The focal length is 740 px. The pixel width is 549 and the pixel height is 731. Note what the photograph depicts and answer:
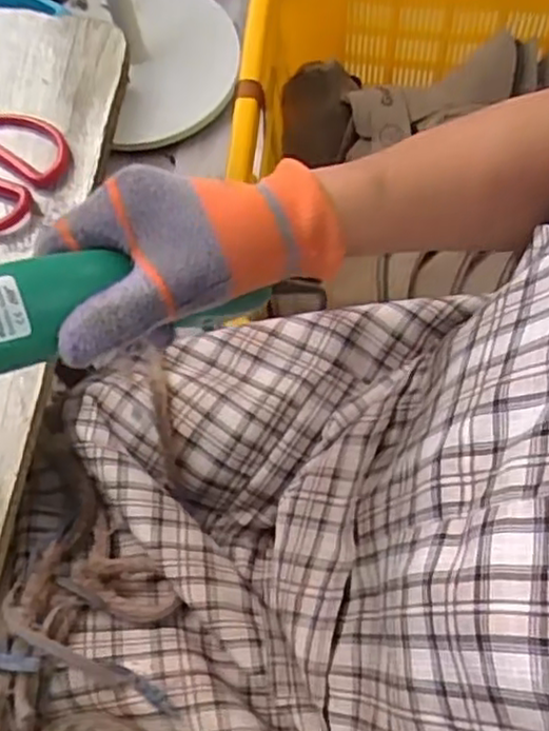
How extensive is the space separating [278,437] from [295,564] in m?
0.102

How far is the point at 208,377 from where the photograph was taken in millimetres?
553

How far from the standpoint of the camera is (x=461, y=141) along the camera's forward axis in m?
0.390

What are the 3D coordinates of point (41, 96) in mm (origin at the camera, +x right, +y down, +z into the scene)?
(-186, -214, 608)

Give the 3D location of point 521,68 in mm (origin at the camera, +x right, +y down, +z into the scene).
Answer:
(284, -340, 861)

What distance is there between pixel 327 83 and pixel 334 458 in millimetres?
531

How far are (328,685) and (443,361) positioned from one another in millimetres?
183

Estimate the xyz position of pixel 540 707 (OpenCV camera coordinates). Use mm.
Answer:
(82, 105, 223)

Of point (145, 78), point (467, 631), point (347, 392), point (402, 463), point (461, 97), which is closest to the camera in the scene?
point (467, 631)

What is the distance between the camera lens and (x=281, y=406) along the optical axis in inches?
20.63

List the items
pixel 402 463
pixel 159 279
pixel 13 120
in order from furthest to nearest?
pixel 13 120
pixel 402 463
pixel 159 279

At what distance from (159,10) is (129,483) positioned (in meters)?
0.959

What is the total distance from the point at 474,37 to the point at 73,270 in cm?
74.3

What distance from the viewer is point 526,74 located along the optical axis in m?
0.859

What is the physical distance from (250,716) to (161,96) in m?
1.022

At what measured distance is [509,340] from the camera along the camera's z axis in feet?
1.033

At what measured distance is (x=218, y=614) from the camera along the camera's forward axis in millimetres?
455

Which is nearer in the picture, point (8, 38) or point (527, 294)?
point (527, 294)

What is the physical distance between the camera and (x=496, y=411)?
299mm

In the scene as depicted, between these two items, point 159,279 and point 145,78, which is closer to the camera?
point 159,279

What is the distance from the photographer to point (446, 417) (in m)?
0.334

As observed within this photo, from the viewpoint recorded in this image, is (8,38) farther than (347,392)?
Yes

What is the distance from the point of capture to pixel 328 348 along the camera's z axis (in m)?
0.530
